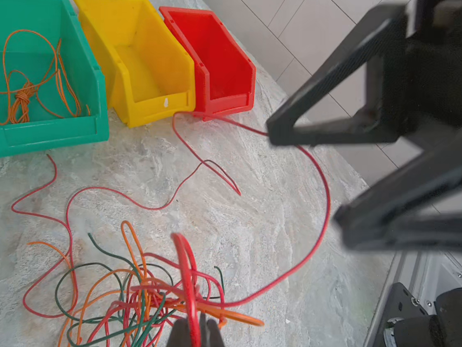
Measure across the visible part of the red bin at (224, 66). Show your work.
Physical span ≈ 18.1 cm
Edge pixels: (197, 9), (233, 113)
Span in pixels = √((233 − 197)² + (113 − 9)²) = 110 px
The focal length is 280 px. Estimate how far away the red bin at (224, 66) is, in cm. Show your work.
Depth = focal length × physical span ÷ span in pixels = 280 × 18.1 ÷ 110 = 46.1 cm
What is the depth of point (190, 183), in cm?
38.7
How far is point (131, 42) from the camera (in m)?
0.47
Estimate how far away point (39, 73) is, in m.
0.37
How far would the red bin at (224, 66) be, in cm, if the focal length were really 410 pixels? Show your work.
Depth = focal length × physical span ÷ span in pixels = 410 × 18.1 ÷ 110 = 67.5 cm
